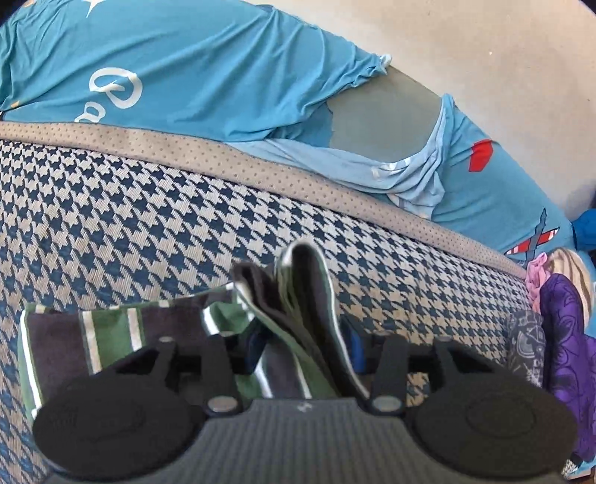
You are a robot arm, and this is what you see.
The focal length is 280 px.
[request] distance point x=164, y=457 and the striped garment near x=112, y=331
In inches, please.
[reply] 4.5 in
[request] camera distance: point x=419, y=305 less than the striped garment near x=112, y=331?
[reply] nope
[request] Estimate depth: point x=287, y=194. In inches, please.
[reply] 11.3 in
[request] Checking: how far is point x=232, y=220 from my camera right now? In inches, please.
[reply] 9.6 in
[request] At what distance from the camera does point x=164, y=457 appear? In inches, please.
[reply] 1.7 in
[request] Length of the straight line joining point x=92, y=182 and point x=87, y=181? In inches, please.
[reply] 0.3 in
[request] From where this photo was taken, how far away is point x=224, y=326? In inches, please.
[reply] 6.0 in
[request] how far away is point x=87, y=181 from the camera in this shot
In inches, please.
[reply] 7.7 in
